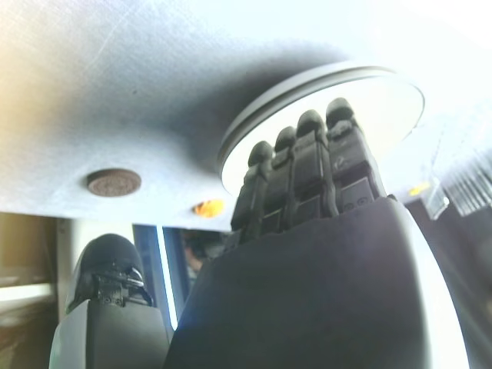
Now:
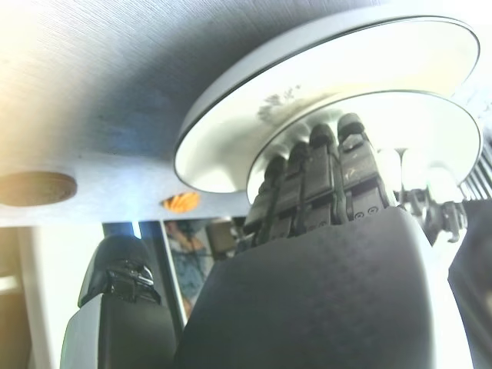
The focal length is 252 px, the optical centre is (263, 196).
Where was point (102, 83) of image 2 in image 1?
[180, 105]
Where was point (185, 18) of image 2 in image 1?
[234, 68]
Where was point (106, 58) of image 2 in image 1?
[186, 90]
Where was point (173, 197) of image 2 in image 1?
[202, 203]
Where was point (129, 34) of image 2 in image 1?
[202, 76]
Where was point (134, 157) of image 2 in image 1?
[184, 161]
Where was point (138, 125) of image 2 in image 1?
[193, 136]
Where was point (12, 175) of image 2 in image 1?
[103, 169]
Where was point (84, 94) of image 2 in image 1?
[167, 112]
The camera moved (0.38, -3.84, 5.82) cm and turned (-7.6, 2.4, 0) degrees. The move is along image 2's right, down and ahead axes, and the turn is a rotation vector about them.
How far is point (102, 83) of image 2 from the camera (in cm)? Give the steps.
Match in image 1: (180, 105)
Lens distortion: small
Corrected for the turn = (180, 105) rotated by (7.6, -2.4, 0) degrees = (163, 63)
Shift in x = 163 - 102 = 61 px
Pixels from centre = 163 - 263 = -100 px
Depth = (focal length * move right - pixels from centre * move ahead) / shift = (252 * 0.38 - (-100) * 5.82) / 61 = (95.76 - (-582)) / 61 = 677.76 / 61 = 11.1 cm
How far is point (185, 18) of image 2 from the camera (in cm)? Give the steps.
Match in image 1: (234, 68)
Lens distortion: small
Corrected for the turn = (234, 68) rotated by (7.6, -2.4, 0) degrees = (220, 22)
Shift in x = 220 - 185 = 35 px
Pixels from centre = 220 - 263 = -43 px
Depth = (focal length * move right - pixels from centre * move ahead) / shift = (252 * 0.38 - (-43) * 5.82) / 35 = (95.76 - (-250.26)) / 35 = 346.02 / 35 = 9.9 cm
